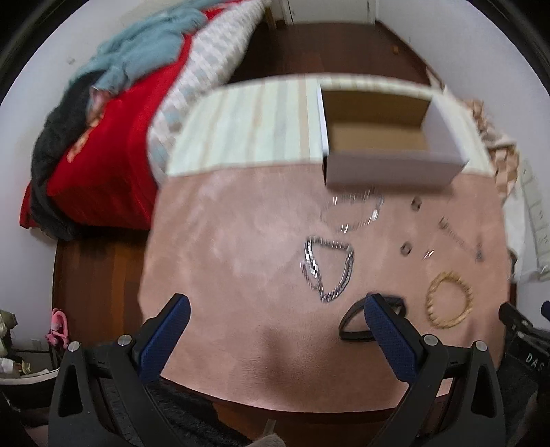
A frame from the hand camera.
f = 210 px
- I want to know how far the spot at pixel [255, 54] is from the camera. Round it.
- 113 cm
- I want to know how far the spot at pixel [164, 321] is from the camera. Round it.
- 8 cm
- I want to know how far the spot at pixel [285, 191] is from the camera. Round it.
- 26 cm
